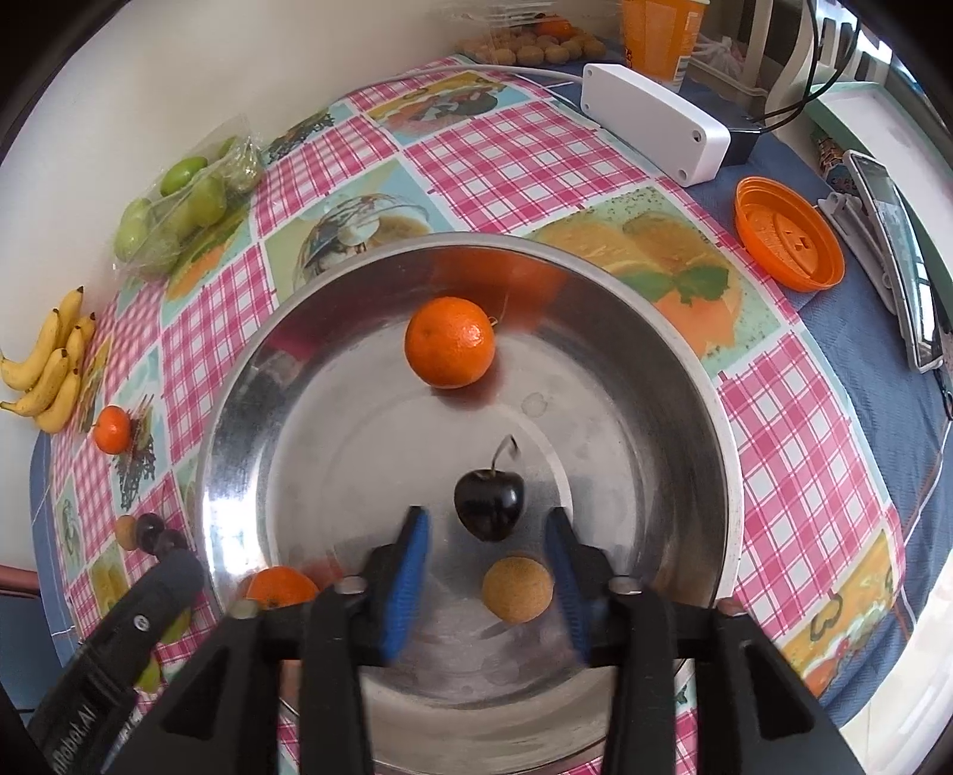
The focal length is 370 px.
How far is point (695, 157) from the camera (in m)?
0.15
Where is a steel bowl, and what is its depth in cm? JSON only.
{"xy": [326, 437], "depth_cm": 16.7}
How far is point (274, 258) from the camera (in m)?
0.21
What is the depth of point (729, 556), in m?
0.10
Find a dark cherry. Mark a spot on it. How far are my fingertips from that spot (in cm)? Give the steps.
Where the fingertips would meet: at (486, 521), depth ~ 12.9 cm
Dark cherry: at (488, 496), depth ~ 12.2 cm
Ahead = object depth - fingertip depth = 12.2 - 12.9 = -0.7 cm
Right of the fingertips ~ 0.1 cm
Down from the fingertips ~ -1.1 cm
Distance = sqrt(ahead**2 + right**2 + down**2) = sqrt((-0.7)**2 + 0.1**2 + (-1.1)**2) = 1.3 cm
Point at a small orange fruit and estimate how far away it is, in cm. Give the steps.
Pixel: (448, 340)
Edges: (449, 297), (449, 388)
Apparent size = 388 - 297 = 91 px
True size ~ 3.6 cm
Depth = focal length * true size / apparent size = 370 * 3.6 / 91 = 14.6 cm
